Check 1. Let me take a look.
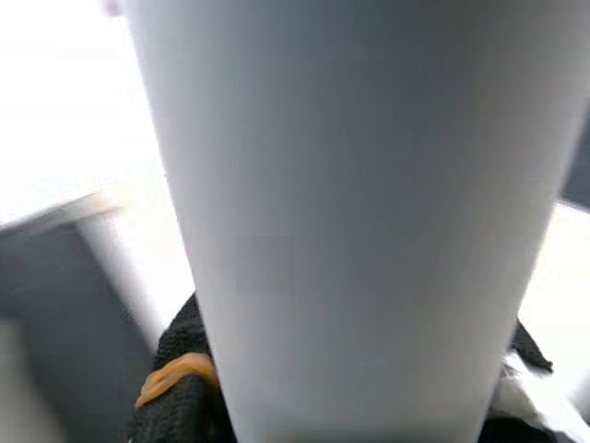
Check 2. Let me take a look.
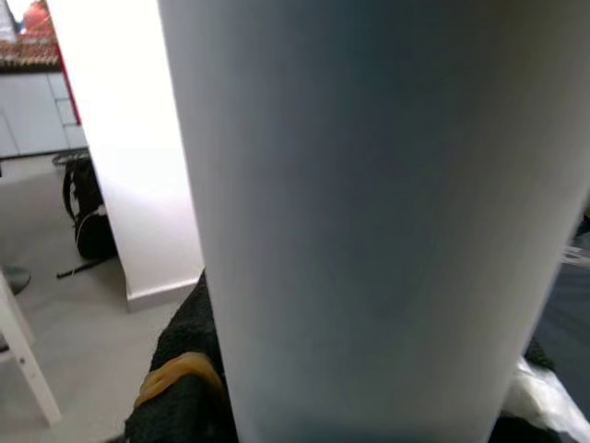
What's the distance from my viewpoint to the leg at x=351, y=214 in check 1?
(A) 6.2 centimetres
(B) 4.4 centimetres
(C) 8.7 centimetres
(B)
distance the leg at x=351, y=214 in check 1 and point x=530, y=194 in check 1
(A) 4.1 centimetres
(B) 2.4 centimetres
(B)
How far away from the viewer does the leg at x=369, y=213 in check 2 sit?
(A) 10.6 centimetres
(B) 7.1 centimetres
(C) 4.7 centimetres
(C)
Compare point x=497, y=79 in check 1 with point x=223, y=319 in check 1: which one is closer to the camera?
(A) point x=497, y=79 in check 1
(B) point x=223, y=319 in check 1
(A)
